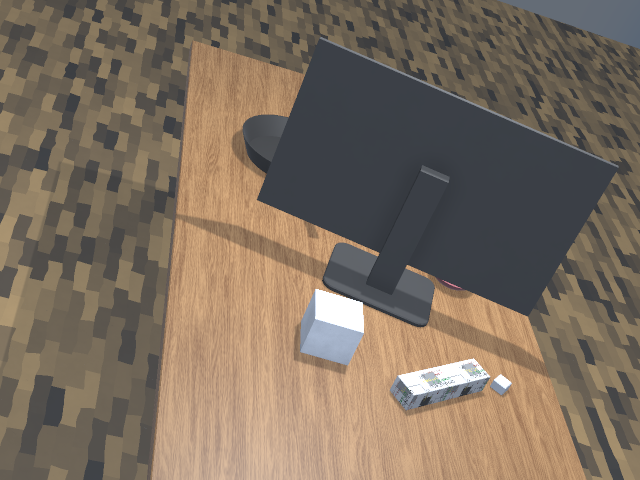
From this vantage point, how far off is the point at (x=358, y=331)? Reply in plain English.

From the look of it, the point at (x=358, y=331) is 1.73 meters from the camera.

Please determine how far apart the box @ (x=331, y=327) and the point at (x=136, y=413) are. Reply in plain English.

Straight-line distance, the box @ (x=331, y=327) to the point at (x=136, y=413): 0.98 meters.

Given the point at (x=259, y=137) and the box @ (x=331, y=327), return the one closer to the camera. Reply in plain English.

From the camera's viewpoint, the closer of the point at (x=259, y=137) and the box @ (x=331, y=327) is the box @ (x=331, y=327).

Along the camera's optical axis, how much farther is the point at (x=285, y=76) than the monitor @ (x=426, y=188)? Reply in plain English.

The extra depth of the point at (x=285, y=76) over the monitor @ (x=426, y=188) is 0.79 meters.

Find the distance between the block @ (x=500, y=384) and the camera. Reply in plain English.

The block @ (x=500, y=384) is at a depth of 1.85 meters.

What's the z-distance of the point at (x=251, y=128) from the camera? Reply in plain English.

From the lens, the point at (x=251, y=128) is about 2.29 meters away.

which is nearer, the point at (x=396, y=383) or the point at (x=595, y=48)
Reply in plain English.

Checking the point at (x=396, y=383) against the point at (x=595, y=48), the one with less depth is the point at (x=396, y=383).

